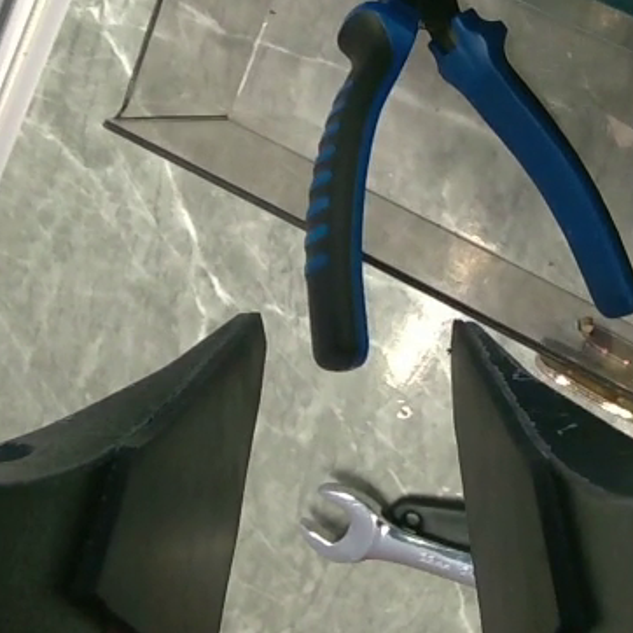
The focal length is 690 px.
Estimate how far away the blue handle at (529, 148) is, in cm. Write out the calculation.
Real size ≈ 11.0 cm
Opposite edges: (455, 18), (624, 315)
Size in the image = √((624 − 455)² + (315 − 18)²) = 342 px
Depth = focal length × real size ÷ size in the image = 690 × 11.0 ÷ 342 = 22.2 cm
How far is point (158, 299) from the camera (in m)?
0.389
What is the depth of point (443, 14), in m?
0.216
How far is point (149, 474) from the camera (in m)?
0.078
